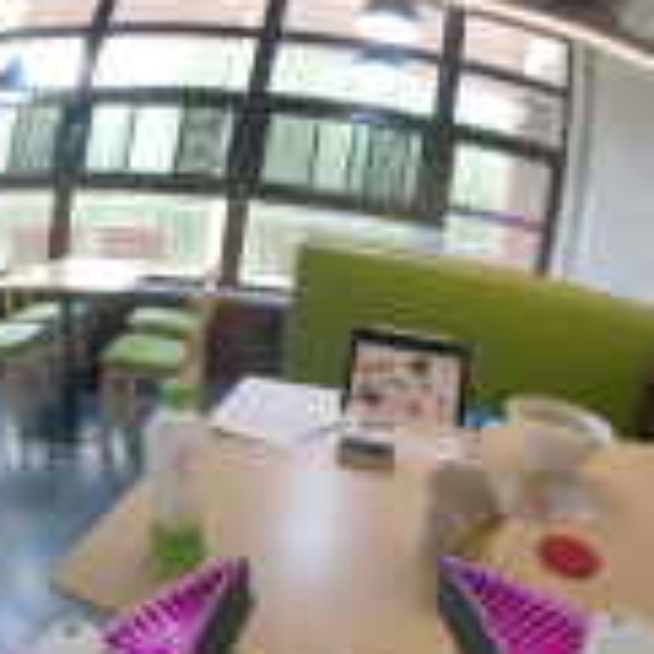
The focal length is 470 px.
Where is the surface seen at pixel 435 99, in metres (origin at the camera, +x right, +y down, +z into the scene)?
(0.834, -1.855, 3.436)

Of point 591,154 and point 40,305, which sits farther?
point 591,154

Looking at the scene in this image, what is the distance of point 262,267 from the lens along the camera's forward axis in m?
3.57

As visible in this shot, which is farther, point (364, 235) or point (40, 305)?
point (364, 235)

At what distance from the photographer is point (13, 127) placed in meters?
2.84

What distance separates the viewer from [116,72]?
298.9 cm

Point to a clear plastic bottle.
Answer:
(175, 483)

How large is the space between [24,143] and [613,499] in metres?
4.03

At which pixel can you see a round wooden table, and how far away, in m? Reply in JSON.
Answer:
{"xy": [370, 564], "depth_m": 0.481}

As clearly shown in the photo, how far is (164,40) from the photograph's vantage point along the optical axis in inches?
118.41

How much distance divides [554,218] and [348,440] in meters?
3.76

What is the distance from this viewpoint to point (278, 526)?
21.06 inches

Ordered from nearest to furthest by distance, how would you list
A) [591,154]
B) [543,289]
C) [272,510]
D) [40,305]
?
[272,510], [543,289], [40,305], [591,154]

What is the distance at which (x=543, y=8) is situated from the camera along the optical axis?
3.350 ft

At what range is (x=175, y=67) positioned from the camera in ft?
10.10

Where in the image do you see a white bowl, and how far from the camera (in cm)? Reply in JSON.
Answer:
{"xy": [554, 456], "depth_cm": 69.4}

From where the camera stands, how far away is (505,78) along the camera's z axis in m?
3.44

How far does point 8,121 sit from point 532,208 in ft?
14.47

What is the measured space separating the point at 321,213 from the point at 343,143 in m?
0.57

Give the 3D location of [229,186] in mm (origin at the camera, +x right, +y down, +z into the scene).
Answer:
(-723, -1054, 3364)
